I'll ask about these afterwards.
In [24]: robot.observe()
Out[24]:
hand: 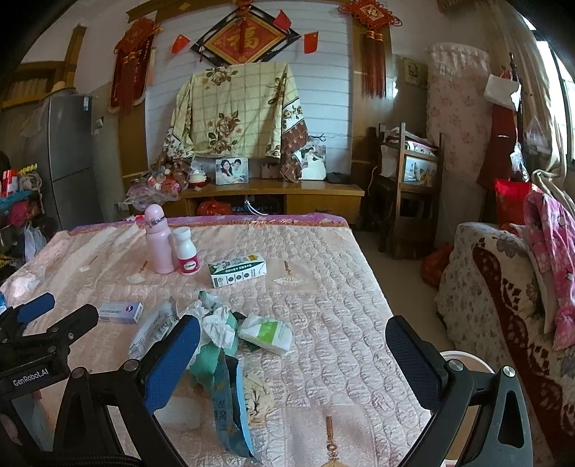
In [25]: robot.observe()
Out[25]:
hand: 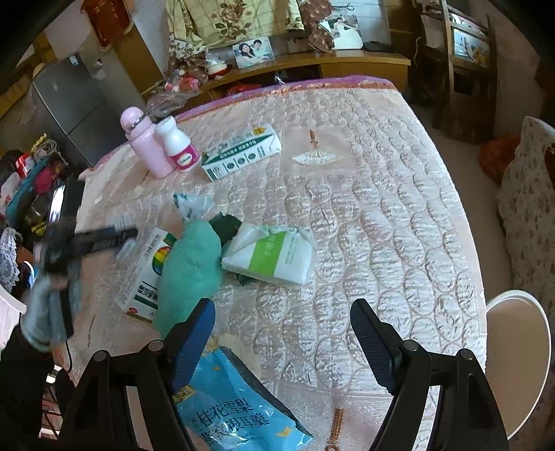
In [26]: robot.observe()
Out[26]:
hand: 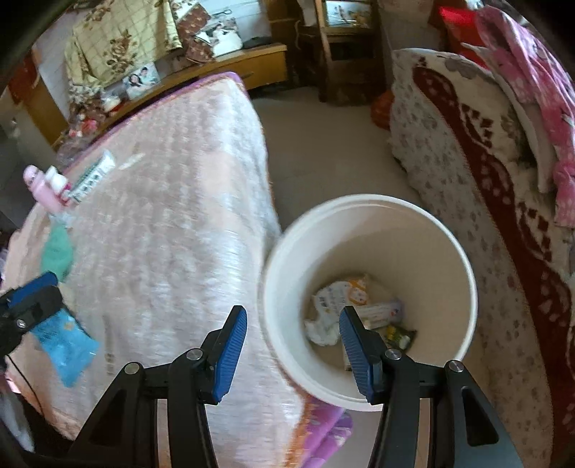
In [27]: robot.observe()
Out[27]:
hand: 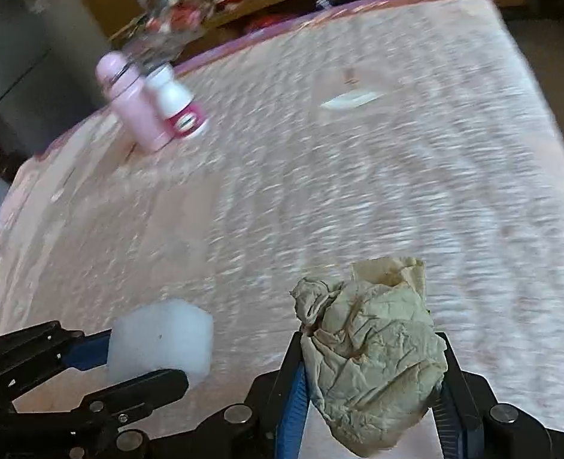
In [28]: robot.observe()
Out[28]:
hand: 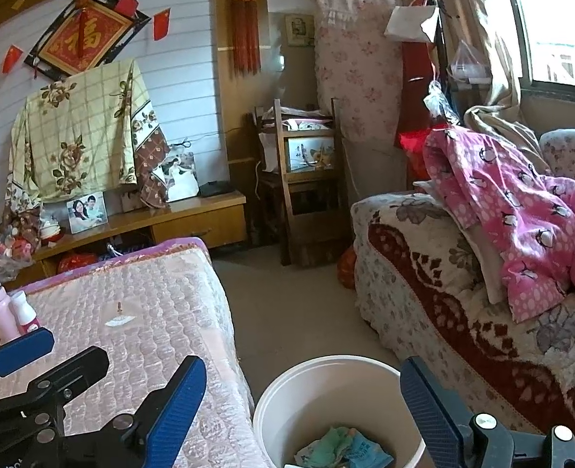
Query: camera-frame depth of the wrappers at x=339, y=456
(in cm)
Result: 44.5
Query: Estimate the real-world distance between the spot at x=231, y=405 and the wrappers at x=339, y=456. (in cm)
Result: 30.2
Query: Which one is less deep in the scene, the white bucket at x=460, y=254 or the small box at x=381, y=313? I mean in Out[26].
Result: white bucket
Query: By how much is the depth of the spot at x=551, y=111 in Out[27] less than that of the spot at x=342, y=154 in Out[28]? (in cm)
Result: 77.9
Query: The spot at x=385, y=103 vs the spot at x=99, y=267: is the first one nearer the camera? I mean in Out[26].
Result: no
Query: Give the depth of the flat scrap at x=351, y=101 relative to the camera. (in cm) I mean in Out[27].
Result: 38.3
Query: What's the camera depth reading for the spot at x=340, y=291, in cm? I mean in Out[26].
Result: 44.5
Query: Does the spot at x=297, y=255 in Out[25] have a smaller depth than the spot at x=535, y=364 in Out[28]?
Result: yes
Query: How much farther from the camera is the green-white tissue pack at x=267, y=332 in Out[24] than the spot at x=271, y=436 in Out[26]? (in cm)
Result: 19.0
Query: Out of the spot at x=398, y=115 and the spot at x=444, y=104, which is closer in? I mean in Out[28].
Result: spot at x=444, y=104
